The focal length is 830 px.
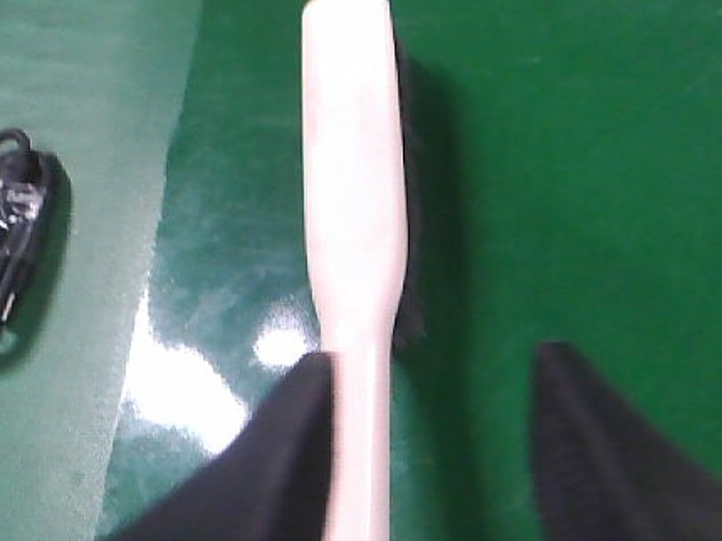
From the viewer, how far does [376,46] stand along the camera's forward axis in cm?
32.2

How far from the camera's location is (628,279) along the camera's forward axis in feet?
1.07

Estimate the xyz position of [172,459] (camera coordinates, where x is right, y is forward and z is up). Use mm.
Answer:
(-72, 339, -73)

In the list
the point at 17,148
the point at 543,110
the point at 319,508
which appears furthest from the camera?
the point at 17,148

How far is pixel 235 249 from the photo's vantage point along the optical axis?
1.200 ft

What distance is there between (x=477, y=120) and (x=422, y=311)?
92mm

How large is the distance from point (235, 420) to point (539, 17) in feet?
0.74

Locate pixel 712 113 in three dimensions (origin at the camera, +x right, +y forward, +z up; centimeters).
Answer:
(15.1, 34.4, 6.7)

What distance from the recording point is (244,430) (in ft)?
0.31

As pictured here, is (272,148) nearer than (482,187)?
No

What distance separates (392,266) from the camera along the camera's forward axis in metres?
0.28

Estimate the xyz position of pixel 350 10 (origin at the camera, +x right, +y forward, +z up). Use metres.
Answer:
(-0.004, 0.329, 0.105)

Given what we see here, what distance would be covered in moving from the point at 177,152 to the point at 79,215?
51 mm

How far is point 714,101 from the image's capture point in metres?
0.35

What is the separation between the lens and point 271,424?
9.7 centimetres

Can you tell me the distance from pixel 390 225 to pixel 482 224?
0.232 ft

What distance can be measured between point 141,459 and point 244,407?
44 millimetres

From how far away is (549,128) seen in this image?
1.172 feet

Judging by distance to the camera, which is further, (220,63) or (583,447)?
(220,63)

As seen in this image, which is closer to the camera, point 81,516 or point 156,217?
point 81,516

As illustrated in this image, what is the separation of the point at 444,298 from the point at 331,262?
6.9 centimetres

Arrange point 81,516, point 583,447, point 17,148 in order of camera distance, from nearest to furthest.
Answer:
point 583,447 < point 81,516 < point 17,148

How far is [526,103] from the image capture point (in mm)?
364
